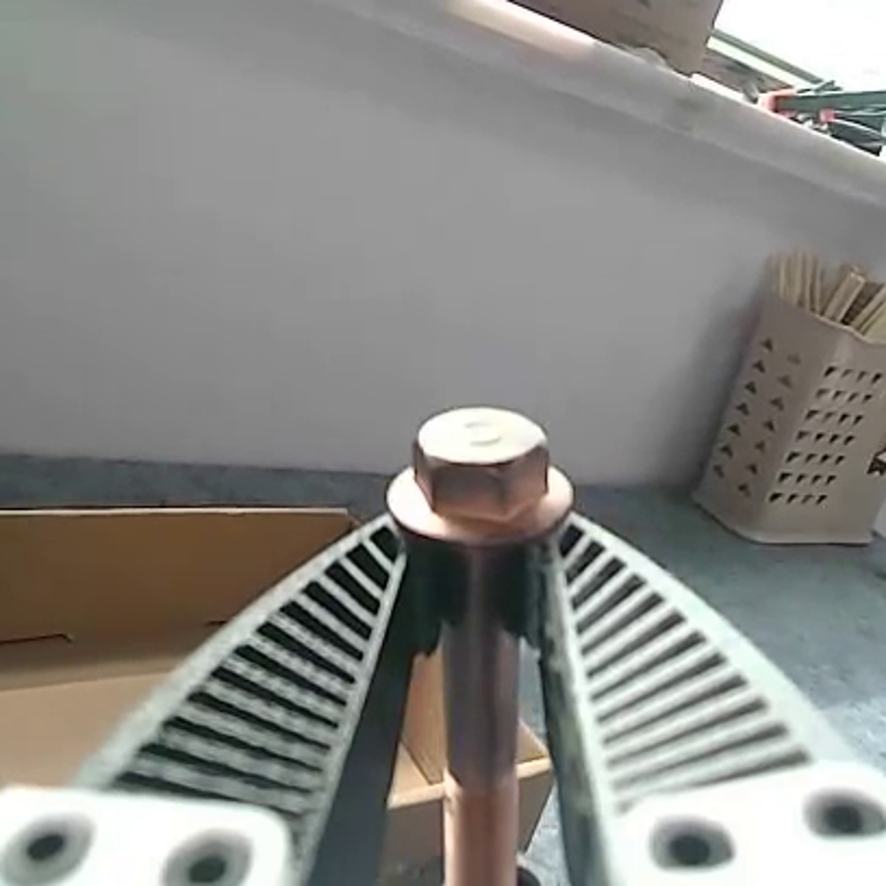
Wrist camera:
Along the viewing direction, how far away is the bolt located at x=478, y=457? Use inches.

I'd say 4.6 inches.

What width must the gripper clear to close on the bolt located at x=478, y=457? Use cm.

Maybe 1.7 centimeters.

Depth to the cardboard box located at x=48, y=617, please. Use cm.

Estimated at 34.0 centimeters.

